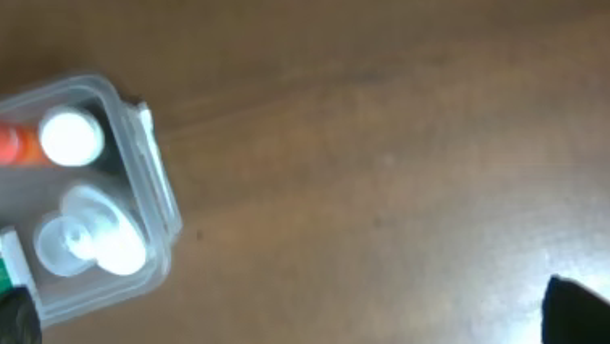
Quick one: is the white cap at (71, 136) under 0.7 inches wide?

no

